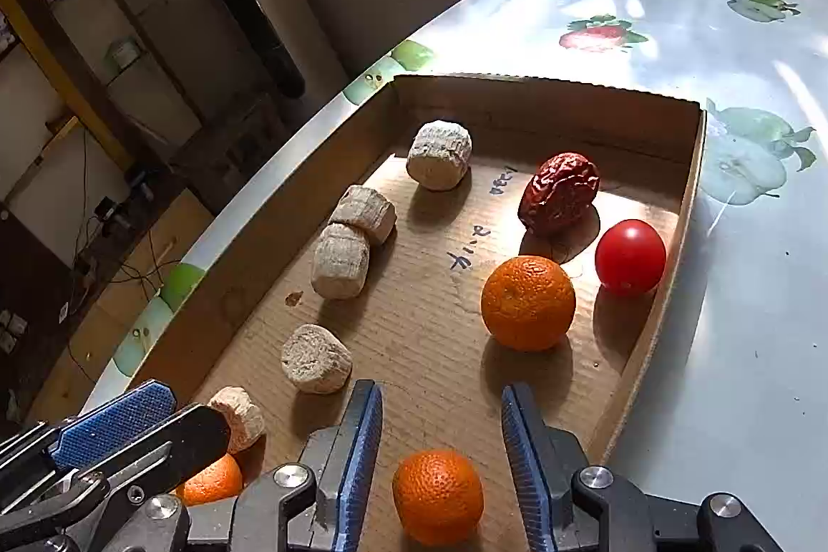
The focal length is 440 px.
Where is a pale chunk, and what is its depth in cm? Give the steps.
Pixel: (315, 360)
Endpoints: (290, 336), (341, 387)
Apparent span = √((341 − 290)² + (387 − 336)²) = 72 px
Actual span ≈ 3.2 cm
Depth = focal length × actual span ÷ apparent span = 440 × 3.2 ÷ 72 = 19.6 cm
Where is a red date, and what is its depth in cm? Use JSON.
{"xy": [561, 189], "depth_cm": 18.7}
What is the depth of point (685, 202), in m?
0.15
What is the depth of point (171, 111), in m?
1.53
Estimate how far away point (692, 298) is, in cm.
16.2
